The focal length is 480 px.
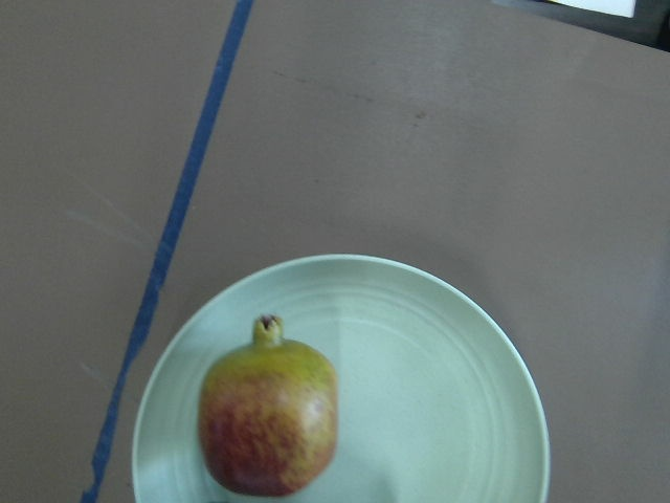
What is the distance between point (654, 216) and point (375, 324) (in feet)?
0.601

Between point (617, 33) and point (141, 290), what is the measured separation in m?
0.334

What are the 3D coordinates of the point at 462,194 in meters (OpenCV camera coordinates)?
(0.077, -0.034, 0.296)

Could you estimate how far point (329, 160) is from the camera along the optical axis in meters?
0.298

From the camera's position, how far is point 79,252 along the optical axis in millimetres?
296

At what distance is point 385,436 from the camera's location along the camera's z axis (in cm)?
28.4

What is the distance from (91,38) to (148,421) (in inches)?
9.22

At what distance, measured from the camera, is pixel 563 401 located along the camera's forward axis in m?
0.289

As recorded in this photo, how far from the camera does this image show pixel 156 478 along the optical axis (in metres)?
0.272

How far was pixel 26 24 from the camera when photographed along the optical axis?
30.1 cm

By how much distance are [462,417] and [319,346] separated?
0.093 m

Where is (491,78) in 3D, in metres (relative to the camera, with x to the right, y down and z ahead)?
(0.096, -0.106, 0.298)

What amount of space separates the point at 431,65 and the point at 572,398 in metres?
0.219

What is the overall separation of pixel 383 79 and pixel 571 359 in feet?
0.672

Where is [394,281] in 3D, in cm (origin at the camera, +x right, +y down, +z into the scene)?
(3.3, 1.8, 27.8)

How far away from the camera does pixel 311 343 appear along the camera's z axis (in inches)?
11.30

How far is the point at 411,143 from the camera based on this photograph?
0.297 m

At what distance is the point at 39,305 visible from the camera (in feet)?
0.970
